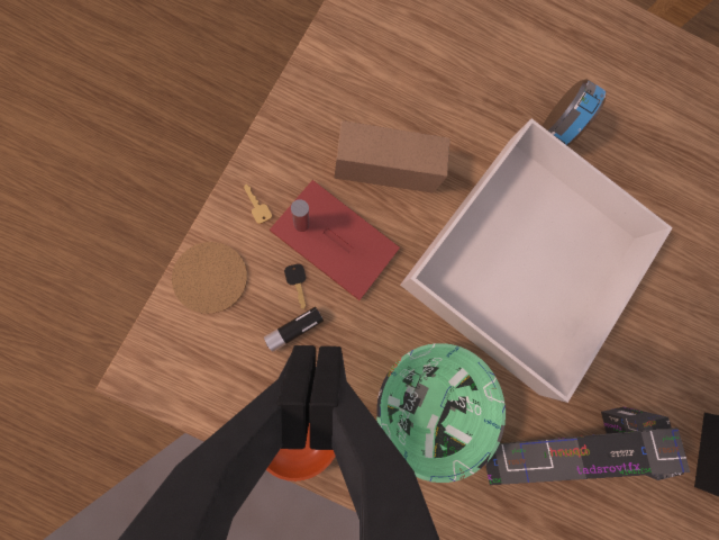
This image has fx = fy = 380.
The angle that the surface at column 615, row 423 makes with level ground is 90 degrees.
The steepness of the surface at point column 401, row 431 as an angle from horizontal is 53 degrees.
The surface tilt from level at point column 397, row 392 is 52 degrees.
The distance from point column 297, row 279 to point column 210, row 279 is 103 millimetres.
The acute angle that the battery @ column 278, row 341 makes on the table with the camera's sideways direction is 31 degrees.
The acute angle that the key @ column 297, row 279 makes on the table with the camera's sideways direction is 76 degrees.
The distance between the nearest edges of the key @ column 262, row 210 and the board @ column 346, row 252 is 10 millimetres.
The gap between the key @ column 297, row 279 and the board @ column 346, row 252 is 9 millimetres.
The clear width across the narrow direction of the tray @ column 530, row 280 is 217 millimetres.
